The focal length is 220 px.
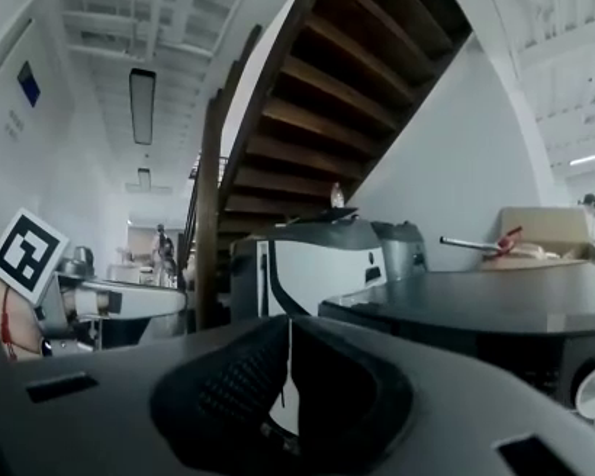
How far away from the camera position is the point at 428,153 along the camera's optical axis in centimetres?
150.6

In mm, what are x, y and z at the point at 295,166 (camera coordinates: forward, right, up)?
(1676, -17, 570)

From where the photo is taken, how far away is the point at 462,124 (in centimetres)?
128.3

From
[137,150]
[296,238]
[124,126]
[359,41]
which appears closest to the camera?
[296,238]

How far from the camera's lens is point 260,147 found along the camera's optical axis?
1.37 m

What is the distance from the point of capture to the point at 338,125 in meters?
1.50

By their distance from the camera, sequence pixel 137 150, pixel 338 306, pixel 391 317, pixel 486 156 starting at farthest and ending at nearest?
pixel 137 150, pixel 486 156, pixel 338 306, pixel 391 317

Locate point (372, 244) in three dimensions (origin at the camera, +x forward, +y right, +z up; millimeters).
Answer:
(893, 310, -31)

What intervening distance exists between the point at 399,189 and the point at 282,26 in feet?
4.86

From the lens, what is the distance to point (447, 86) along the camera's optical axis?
50.88 inches

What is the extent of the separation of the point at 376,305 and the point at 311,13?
1.39 meters

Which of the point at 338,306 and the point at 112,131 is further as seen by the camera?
the point at 112,131

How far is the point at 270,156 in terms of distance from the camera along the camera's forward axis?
1.42 meters

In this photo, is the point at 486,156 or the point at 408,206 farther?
the point at 408,206

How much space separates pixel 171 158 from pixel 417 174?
3617mm

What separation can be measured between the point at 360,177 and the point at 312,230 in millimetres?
1380

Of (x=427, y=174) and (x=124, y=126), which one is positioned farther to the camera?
(x=124, y=126)

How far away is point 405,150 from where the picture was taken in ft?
5.38

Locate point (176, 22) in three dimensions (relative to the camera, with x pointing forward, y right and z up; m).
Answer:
(0.855, -0.759, 1.301)

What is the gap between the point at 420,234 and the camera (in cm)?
141.2

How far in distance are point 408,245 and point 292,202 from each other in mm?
1112

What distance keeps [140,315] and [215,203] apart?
163.6 centimetres

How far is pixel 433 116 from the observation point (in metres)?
1.43
